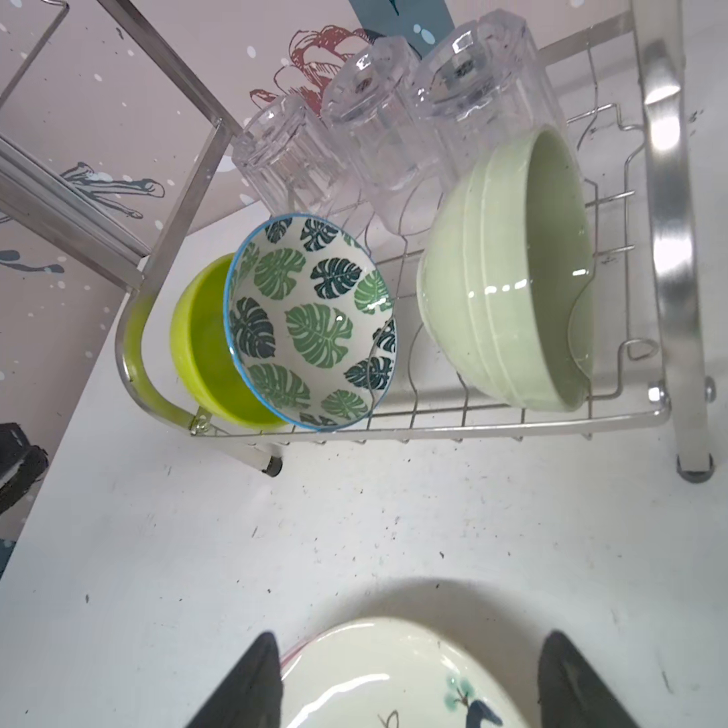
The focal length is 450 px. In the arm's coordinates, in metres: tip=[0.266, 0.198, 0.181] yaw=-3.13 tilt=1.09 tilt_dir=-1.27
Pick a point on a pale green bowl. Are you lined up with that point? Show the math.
Pale green bowl: pixel (505, 272)
Spot straight below the gripper: (578, 674)
Error right in the image ~ 0.026 m, after correcting for the viewing angle (in raw pixels, the point is left of the landing spot)
Error up in the image ~ 0.111 m
Image right, in the arm's axes = (cos(yaw), sin(yaw)) = (cos(-3.13), sin(-3.13)) = (-1.000, -0.012)
Image up, in the arm's axes = (-sin(yaw), cos(yaw)) = (0.012, -1.000)
Move = error right * image right + error up * image up = 0.026 * (-1.000, -0.012) + 0.111 * (0.012, -1.000) = (-0.025, -0.111) m
New position = tip + move = (0.266, 0.198) + (-0.025, -0.111) = (0.241, 0.087) m
Length of the move = sqrt((-0.025)**2 + (-0.111)**2) = 0.114 m
Lined up (within 0.02 m)? 0.114 >= 0.02, so no
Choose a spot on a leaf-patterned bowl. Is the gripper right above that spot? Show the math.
Leaf-patterned bowl: pixel (308, 299)
Spot straight below the gripper: (578, 674)
Error right in the image ~ -0.123 m
Error up in the image ~ 0.212 m
Image right, in the arm's axes = (cos(yaw), sin(yaw)) = (cos(-3.13), sin(-3.13)) = (-1.000, -0.012)
Image up, in the arm's axes = (-sin(yaw), cos(yaw)) = (0.012, -1.000)
Move = error right * image right + error up * image up = -0.123 * (-1.000, -0.012) + 0.212 * (0.012, -1.000) = (0.126, -0.211) m
New position = tip + move = (0.266, 0.198) + (0.126, -0.211) = (0.392, -0.013) m
Length of the move = sqrt(0.126**2 + (-0.211)**2) = 0.246 m
Lined up (within 0.02 m)? 0.246 >= 0.02, so no
